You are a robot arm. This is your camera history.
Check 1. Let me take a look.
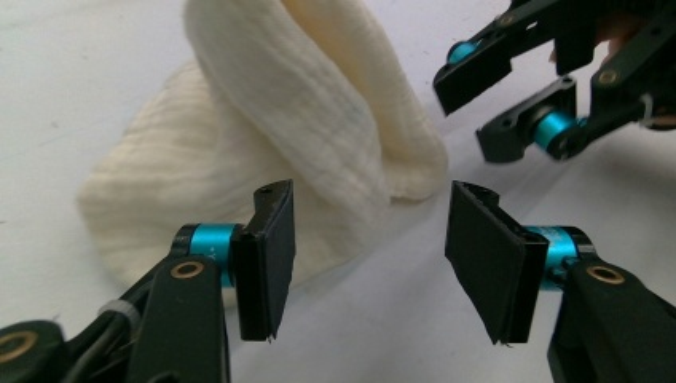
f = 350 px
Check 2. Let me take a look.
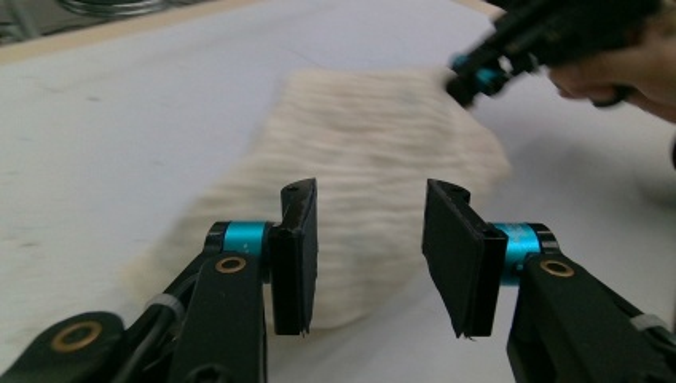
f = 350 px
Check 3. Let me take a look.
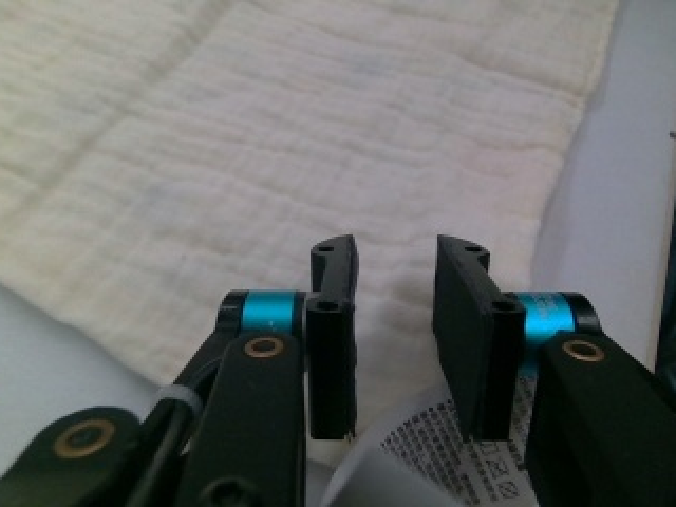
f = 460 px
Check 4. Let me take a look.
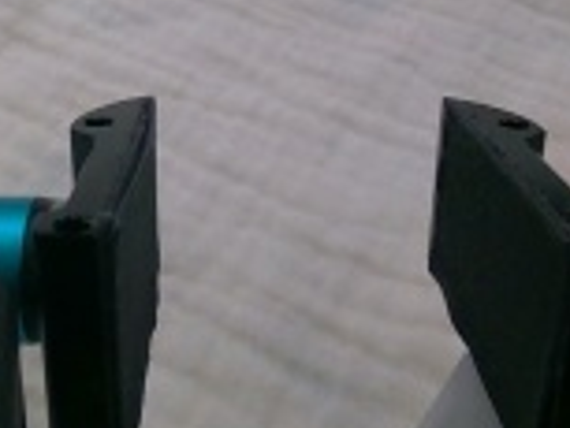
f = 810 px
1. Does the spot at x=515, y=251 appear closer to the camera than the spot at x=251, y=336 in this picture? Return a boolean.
true
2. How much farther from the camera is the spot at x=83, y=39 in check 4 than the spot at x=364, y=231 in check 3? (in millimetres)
44 millimetres
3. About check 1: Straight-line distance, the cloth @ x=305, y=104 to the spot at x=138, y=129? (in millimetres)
78 millimetres
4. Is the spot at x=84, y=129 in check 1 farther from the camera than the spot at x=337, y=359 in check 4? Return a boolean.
true
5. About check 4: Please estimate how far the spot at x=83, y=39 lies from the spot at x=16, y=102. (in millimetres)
23 millimetres
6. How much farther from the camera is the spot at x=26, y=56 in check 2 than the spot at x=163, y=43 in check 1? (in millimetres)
58 millimetres
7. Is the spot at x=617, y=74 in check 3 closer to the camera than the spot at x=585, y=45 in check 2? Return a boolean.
true
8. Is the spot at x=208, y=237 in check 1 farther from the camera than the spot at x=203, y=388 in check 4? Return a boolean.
false
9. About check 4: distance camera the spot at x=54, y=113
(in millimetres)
169 millimetres
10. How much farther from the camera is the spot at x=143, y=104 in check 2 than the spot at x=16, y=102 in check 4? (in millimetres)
121 millimetres
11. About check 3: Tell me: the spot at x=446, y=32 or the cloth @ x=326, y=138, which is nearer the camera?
the cloth @ x=326, y=138
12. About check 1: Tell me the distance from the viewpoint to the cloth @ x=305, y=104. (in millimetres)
124 millimetres
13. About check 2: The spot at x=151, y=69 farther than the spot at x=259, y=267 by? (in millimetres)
256 millimetres
